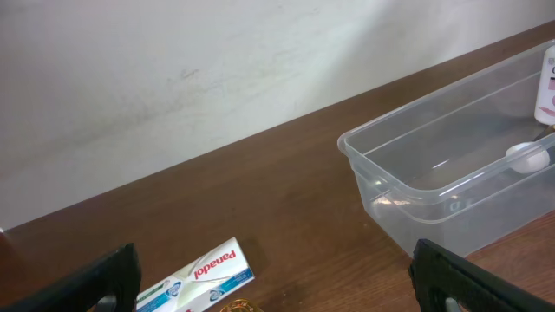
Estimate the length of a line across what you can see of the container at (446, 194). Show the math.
Actual span ≈ 16.1 cm
Edge pixels: (443, 87), (508, 232)
Apparent span = √((508 - 443)² + (232 - 87)²) = 159 px
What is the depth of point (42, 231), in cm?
55.6
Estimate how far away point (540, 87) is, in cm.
34.7
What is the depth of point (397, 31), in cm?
59.7
